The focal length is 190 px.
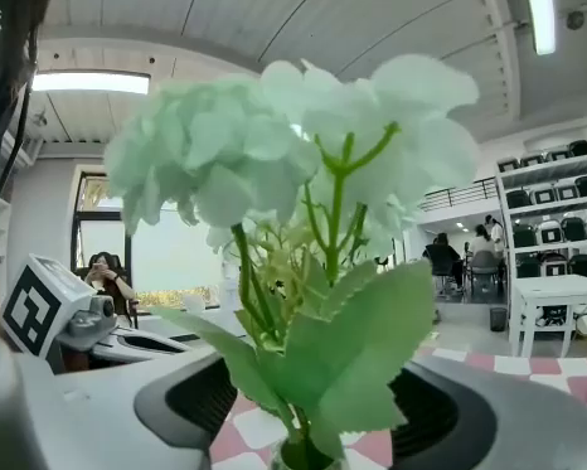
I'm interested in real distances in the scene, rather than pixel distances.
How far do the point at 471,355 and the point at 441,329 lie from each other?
253.9cm

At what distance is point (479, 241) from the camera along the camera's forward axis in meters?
2.172

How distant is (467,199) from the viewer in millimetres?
5007

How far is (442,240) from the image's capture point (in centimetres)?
280.7

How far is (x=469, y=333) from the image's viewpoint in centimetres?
158.9

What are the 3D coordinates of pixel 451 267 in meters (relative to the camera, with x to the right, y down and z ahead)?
(2.640, 0.497, 2.540)

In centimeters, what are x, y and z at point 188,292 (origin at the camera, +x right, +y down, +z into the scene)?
(-176.1, 92.8, 286.8)

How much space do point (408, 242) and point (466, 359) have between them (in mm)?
6794

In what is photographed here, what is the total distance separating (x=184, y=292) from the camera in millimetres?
2825

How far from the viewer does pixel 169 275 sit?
108.80 inches

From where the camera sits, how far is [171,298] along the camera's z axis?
270.9 cm

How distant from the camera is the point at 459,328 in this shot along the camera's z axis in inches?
70.83

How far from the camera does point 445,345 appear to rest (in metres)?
1.509

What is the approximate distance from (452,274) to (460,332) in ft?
4.038

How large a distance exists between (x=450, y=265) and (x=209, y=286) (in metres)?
4.118

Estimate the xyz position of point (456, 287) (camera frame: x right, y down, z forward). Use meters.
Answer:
(3.123, 0.956, 2.808)
